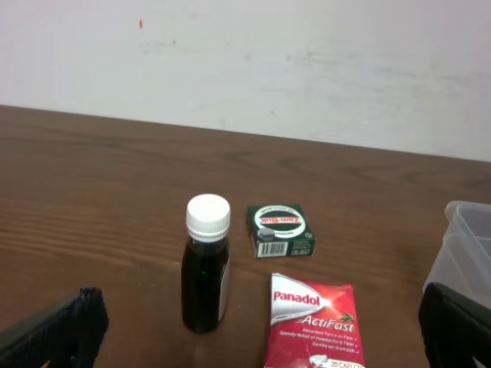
If the bottle at column 206, row 260 stays put and the packet at column 315, row 340 is nudged sideways toward it, is the packet at column 315, row 340 nudged right or left? Left.
After rotating the photo 90 degrees counterclockwise, is the bottle at column 206, row 260 lower or higher than the packet at column 315, row 340? Lower.
